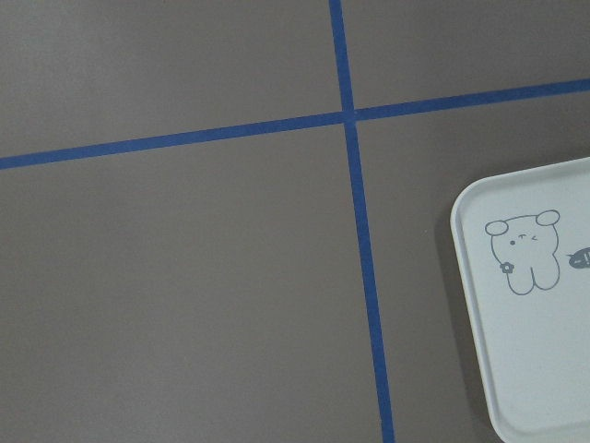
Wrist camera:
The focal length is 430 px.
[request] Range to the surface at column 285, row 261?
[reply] approximately 35.9 cm
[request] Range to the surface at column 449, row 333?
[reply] approximately 35.1 cm
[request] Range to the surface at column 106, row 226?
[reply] approximately 36.8 cm
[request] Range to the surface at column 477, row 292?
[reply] approximately 34.8 cm
